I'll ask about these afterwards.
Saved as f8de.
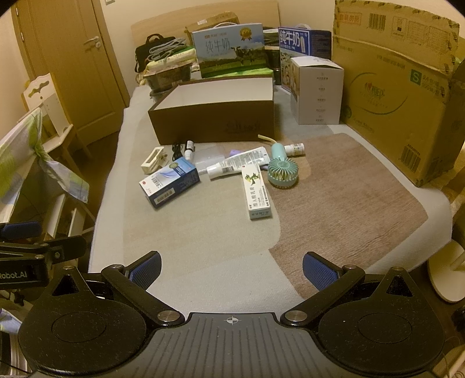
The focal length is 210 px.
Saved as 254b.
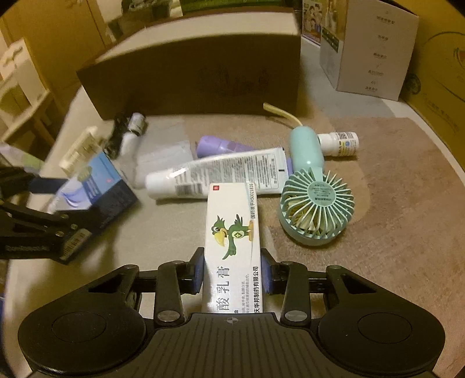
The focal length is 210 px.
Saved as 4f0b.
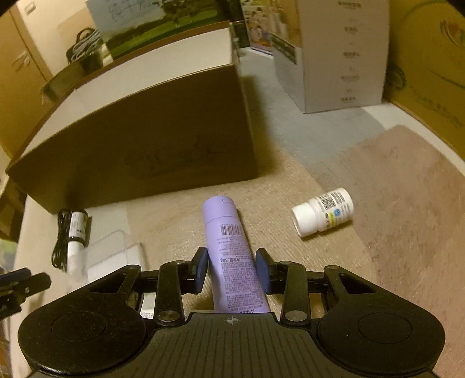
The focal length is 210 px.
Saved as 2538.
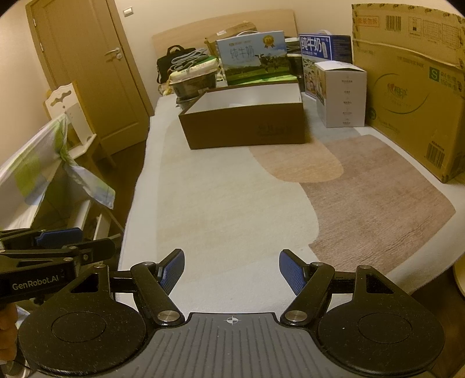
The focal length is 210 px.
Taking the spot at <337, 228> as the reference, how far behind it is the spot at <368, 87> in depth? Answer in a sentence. From the viewpoint, the spot at <368, 87> is farther than the spot at <337, 228> by approximately 5.8in.
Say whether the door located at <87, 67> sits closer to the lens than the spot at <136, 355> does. no
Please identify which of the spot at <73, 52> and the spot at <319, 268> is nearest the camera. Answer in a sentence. Between the spot at <73, 52> and the spot at <319, 268>, the one more in the foreground is the spot at <319, 268>.
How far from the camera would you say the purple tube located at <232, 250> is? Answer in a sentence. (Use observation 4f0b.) From where the picture was taken, the purple tube located at <232, 250> is about 5.0in away.
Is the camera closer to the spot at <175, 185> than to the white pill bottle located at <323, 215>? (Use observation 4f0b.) no
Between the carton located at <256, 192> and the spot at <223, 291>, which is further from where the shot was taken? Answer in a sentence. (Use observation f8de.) When the spot at <223, 291> and the carton located at <256, 192> are compared by camera distance, the farther is the carton located at <256, 192>.
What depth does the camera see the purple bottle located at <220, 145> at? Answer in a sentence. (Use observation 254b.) The distance between the camera and the purple bottle located at <220, 145> comes out to 8.5in.
